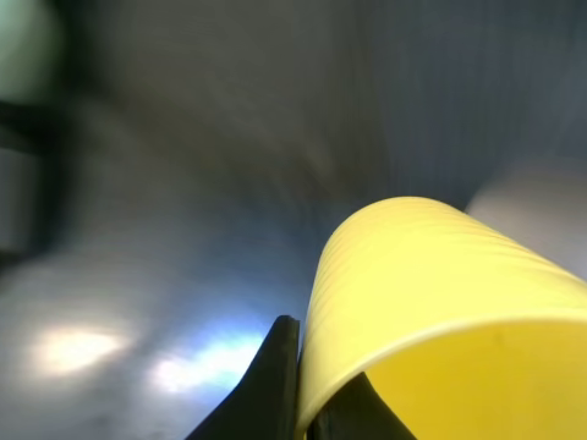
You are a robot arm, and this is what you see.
Operator: Tell me how far into the scene the spot at pixel (56, 421) sits, measured from the camera. (in inches) Format: JSON
Robot: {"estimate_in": 9}
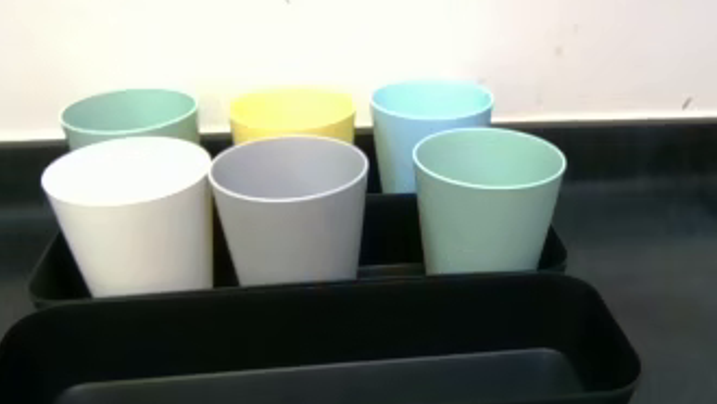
Operator: Tell me how far into the scene the spot at pixel (363, 135) sits, measured from the camera. (in inches) Format: JSON
Robot: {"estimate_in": 19}
